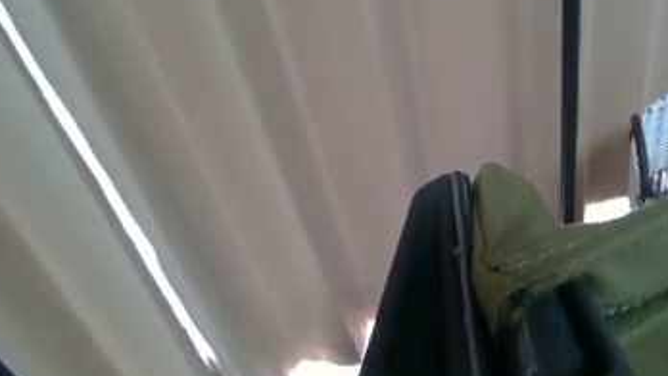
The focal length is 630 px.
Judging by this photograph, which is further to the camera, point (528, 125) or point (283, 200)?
point (528, 125)

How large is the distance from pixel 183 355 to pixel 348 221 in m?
0.330

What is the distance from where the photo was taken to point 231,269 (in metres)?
0.975

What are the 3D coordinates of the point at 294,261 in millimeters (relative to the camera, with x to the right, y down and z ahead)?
(-60, 115, 1004)

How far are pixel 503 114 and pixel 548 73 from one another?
4.05 inches

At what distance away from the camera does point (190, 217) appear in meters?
0.900

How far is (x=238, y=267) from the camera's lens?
983 millimetres

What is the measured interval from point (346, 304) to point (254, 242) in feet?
0.756

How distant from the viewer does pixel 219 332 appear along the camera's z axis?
3.312 feet

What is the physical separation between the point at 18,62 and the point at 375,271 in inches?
24.79

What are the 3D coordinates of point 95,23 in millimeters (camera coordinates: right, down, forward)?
(-254, -176, 731)

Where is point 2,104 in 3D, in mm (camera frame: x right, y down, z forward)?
(-350, -88, 734)

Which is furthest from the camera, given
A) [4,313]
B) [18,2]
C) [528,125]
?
[528,125]

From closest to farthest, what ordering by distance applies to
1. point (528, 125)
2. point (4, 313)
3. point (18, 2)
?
1. point (18, 2)
2. point (4, 313)
3. point (528, 125)

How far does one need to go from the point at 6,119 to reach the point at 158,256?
9.94 inches

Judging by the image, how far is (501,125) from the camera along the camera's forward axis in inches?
41.49

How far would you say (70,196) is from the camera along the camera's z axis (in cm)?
81.2

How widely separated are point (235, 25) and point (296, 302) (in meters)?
0.472

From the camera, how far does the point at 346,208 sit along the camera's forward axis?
101.3cm

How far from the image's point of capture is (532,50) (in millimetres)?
1001

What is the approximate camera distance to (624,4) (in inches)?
40.66

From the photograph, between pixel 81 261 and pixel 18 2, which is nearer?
pixel 18 2

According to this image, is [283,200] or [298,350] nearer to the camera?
[283,200]
